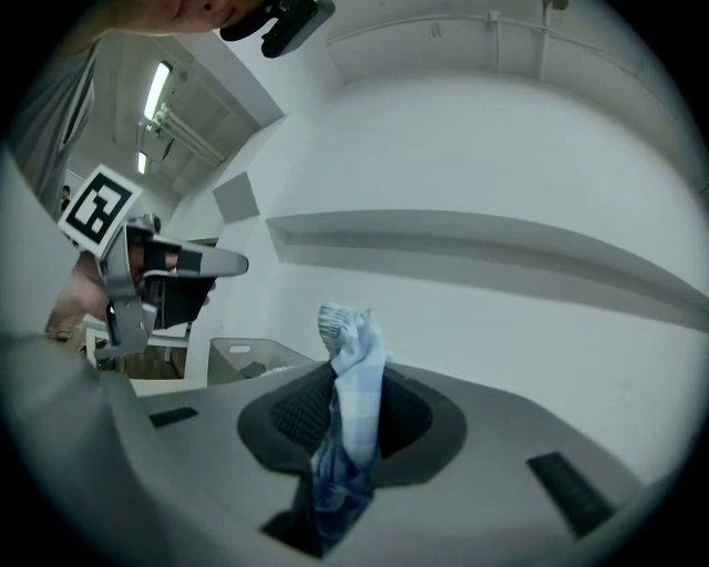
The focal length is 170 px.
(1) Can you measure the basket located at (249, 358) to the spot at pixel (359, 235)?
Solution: Around 60.0 cm
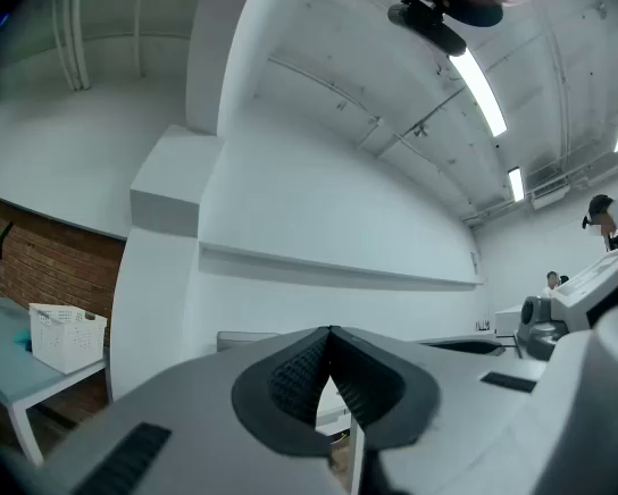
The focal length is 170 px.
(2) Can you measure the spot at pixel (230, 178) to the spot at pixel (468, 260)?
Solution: Around 419.1 cm
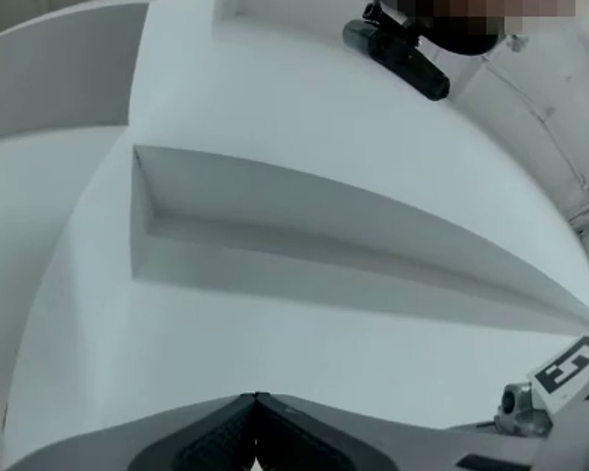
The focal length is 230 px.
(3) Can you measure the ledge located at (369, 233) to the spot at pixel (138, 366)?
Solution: Around 47.9 cm
